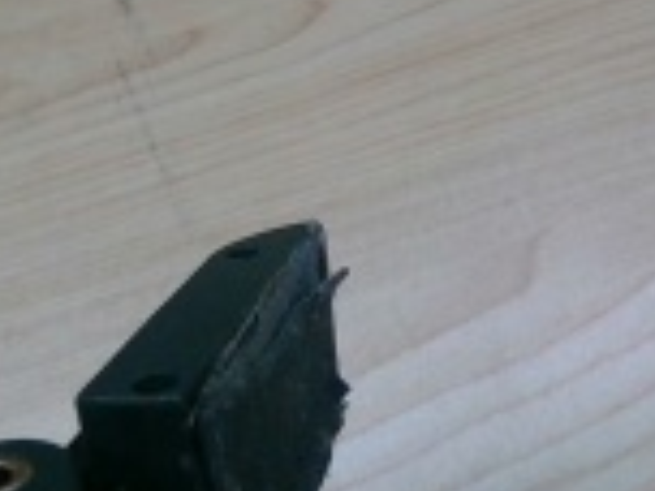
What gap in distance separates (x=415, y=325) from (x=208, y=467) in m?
0.124

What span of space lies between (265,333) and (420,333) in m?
0.109

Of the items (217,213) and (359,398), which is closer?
(359,398)

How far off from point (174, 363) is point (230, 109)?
0.545 feet

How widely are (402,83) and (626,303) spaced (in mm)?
84

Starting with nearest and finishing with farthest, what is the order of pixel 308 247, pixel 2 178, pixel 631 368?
pixel 308 247
pixel 631 368
pixel 2 178

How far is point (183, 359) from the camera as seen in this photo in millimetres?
83

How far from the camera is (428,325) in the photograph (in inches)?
7.79

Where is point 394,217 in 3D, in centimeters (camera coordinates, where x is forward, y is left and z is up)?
(21.7, -1.6, 0.6)

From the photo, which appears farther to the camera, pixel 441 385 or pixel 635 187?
pixel 635 187

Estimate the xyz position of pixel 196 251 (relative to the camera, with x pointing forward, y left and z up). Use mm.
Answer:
(216, 27, -2)

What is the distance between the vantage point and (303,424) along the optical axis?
0.099 metres

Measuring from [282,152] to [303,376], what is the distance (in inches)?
5.39

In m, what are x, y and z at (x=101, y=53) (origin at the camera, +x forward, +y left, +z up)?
(0.258, 0.054, 0.047)

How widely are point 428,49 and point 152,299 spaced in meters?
0.098

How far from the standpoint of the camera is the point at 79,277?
0.704 ft

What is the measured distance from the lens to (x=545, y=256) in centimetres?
20.6

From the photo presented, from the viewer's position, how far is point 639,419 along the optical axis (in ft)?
0.585

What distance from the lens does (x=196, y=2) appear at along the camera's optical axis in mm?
268

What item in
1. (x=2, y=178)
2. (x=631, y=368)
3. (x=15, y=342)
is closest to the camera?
(x=631, y=368)

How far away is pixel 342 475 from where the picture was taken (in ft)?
0.588

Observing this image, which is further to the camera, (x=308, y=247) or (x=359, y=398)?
(x=359, y=398)

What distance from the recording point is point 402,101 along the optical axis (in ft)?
0.787
